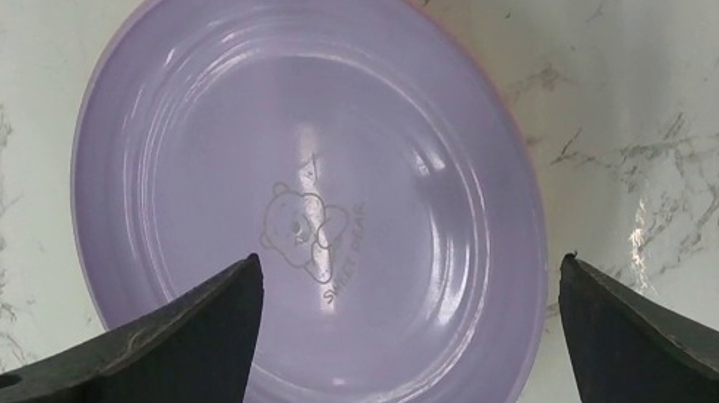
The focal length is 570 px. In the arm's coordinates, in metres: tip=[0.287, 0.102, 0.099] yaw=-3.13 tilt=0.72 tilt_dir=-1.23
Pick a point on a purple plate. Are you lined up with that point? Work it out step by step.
Purple plate: pixel (278, 111)
Where the gripper would land if it went straight down: (467, 207)
Gap right in the picture ≈ -0.081 m
Gap up in the picture ≈ 0.037 m
Picture right, in the arm's axes = (cos(yaw), sin(yaw)) = (cos(-3.13), sin(-3.13)) = (-1.000, -0.012)
Picture up, in the arm's axes = (-sin(yaw), cos(yaw)) = (0.012, -1.000)
Move = gap right × picture right + gap up × picture up = -0.081 × (-1.000, -0.012) + 0.037 × (0.012, -1.000) = (0.081, -0.036) m
Goal = tip + move = (0.287, 0.102) + (0.081, -0.036) = (0.368, 0.066) m
Length of the move = √(0.081² + (-0.036)²) = 0.089 m
Lined up (within 0.02 m)? 0.089 ≥ 0.02, so no
